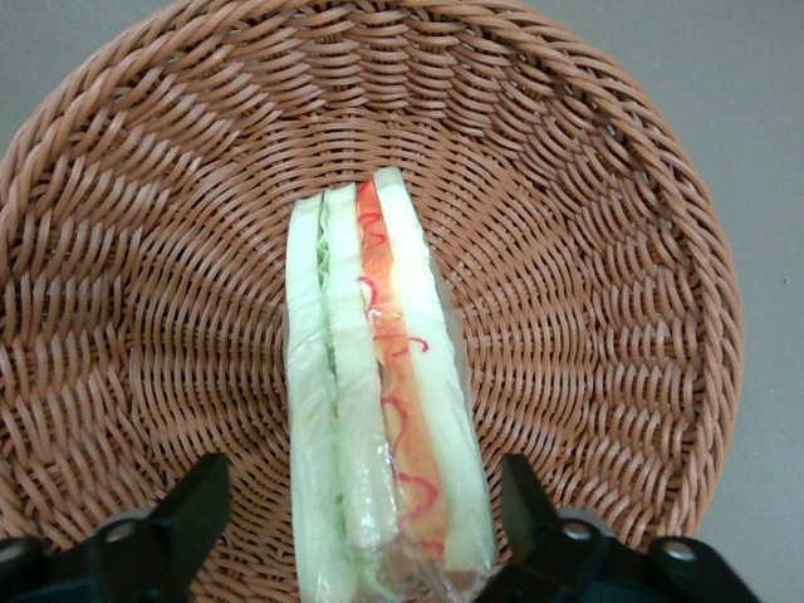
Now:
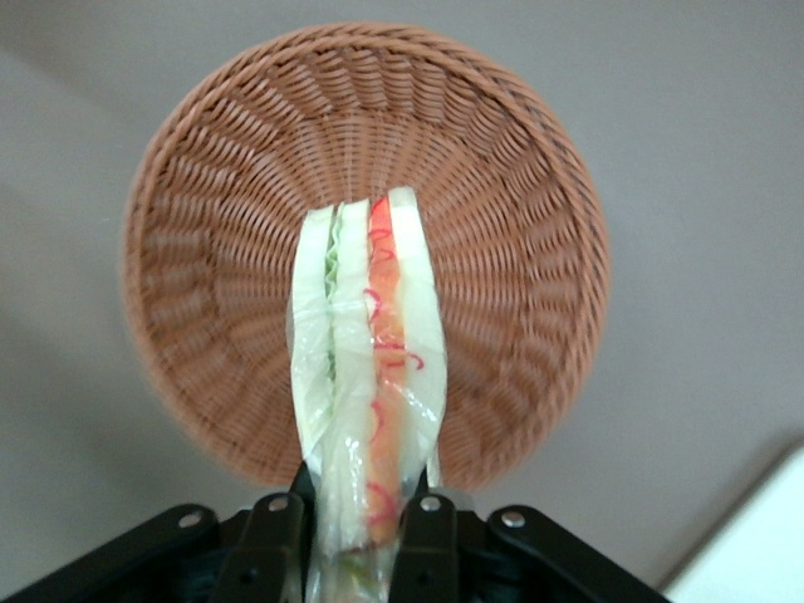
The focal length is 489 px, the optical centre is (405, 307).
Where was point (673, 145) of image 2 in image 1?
[773, 183]
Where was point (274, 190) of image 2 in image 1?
[230, 220]
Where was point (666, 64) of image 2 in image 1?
[765, 80]
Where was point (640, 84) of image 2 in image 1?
[732, 104]
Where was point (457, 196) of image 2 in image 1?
[504, 240]
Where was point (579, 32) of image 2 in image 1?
[659, 30]
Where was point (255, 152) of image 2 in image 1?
[203, 163]
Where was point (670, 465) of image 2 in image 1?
out of view
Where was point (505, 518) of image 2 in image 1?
on the gripper
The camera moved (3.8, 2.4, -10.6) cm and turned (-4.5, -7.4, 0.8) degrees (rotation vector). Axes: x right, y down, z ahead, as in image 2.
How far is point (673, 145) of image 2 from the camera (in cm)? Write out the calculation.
Same point in image 1: (773, 183)
Lens distortion: small
Corrected for the turn = (773, 183) rotated by (4.5, 7.4, -0.8) degrees = (893, 117)
Disparity in x = 893 - 673 = 220 px
Pixels from centre = 893 - 405 = 488 px
Depth = (focal length · move right - pixels from centre · move ahead) / disparity = (489 · 3.8 - 488 · (-10.6)) / 220 = (1858.2 - (-5172.8)) / 220 = 7031 / 220 = 32.0 cm
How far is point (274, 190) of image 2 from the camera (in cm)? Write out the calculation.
Same point in image 1: (230, 220)
Lens distortion: small
Corrected for the turn = (230, 220) rotated by (4.5, 7.4, -0.8) degrees = (295, 186)
Disparity in x = 295 - 274 = 21 px
Pixels from centre = 295 - 405 = -110 px
Depth = (focal length · move right - pixels from centre · move ahead) / disparity = (489 · 3.8 - (-110) · (-10.6)) / 21 = (1858.2 - 1166) / 21 = 692.2 / 21 = 33.0 cm
